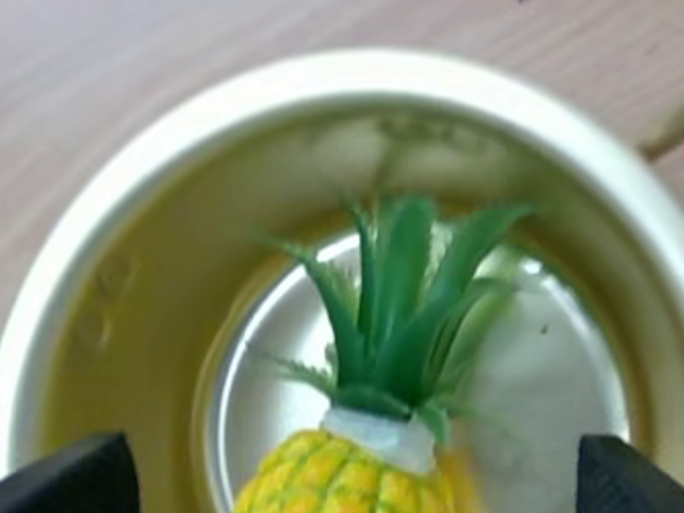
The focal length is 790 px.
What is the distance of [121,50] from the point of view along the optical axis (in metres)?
0.285

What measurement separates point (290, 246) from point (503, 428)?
7.9cm

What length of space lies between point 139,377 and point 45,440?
3.1 cm

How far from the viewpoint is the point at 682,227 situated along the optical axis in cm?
14.4

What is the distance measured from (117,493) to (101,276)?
0.301 feet

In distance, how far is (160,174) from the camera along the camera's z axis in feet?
0.623

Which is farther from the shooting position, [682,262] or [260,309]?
[260,309]

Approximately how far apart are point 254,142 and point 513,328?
0.290ft

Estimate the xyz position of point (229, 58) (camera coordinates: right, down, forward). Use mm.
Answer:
(-37, -67, 272)

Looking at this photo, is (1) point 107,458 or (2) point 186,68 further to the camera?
(2) point 186,68

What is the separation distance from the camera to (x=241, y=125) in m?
0.186

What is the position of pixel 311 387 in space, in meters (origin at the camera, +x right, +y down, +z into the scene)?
(-0.008, 0.038, 0.235)

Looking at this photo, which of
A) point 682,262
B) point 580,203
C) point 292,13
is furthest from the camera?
point 292,13

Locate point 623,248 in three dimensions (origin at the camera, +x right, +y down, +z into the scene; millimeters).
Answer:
(58, -2, 158)

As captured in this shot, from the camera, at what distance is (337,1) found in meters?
0.264

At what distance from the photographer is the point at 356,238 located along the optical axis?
0.232 meters

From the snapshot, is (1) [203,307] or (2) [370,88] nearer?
(2) [370,88]

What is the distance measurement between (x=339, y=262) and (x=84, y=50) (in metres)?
0.129

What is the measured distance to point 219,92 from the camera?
188 mm

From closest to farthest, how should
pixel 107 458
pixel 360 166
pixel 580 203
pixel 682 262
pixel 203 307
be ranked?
pixel 107 458
pixel 682 262
pixel 580 203
pixel 360 166
pixel 203 307

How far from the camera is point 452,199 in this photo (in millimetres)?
211

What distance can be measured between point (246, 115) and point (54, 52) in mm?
139

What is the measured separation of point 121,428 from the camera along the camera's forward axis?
0.212m
